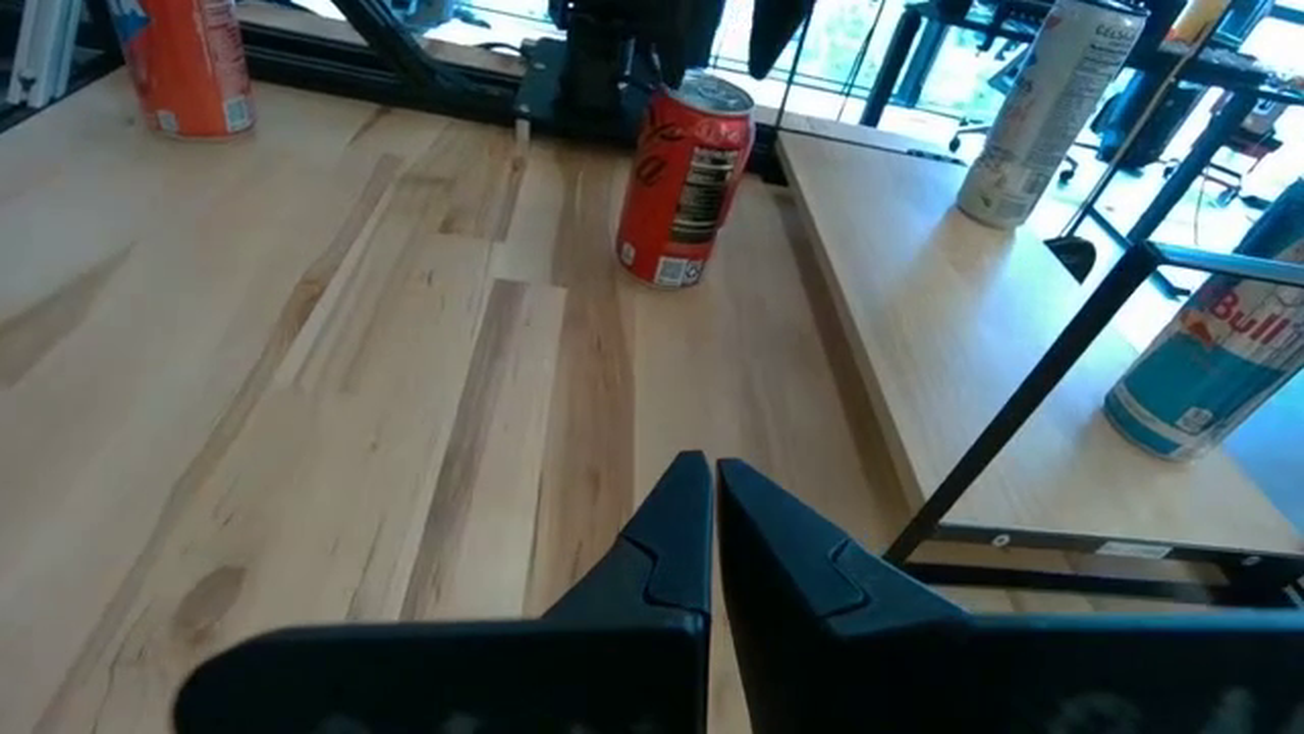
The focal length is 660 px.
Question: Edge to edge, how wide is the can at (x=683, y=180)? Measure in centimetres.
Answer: about 6.1 cm

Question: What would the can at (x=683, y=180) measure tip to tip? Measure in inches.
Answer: about 5.0 in

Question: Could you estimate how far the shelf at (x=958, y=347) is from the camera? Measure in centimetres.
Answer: about 37.6 cm

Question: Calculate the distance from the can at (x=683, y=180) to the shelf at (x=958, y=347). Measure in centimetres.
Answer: about 18.4 cm

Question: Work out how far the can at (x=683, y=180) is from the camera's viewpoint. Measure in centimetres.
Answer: about 37.6 cm

